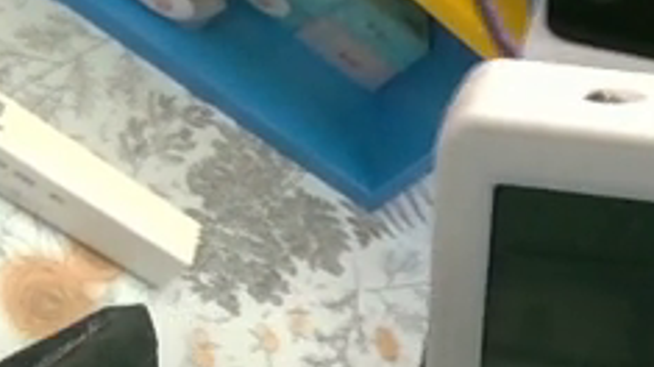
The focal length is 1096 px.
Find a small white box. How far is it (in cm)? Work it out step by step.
Location: (26, 162)
Edges: (10, 199), (56, 129)
Size in pixels = sqrt((56 - 10)**2 + (199 - 129)**2) = 84 px
Real size ~ 3.5 cm
Distance from the camera = focal length * real size / size in pixels = 1096 * 3.5 / 84 = 45.7 cm
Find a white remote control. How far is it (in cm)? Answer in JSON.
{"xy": [574, 334], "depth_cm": 12.8}
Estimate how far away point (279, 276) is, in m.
0.578
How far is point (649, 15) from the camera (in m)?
0.224
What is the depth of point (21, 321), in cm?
43.7
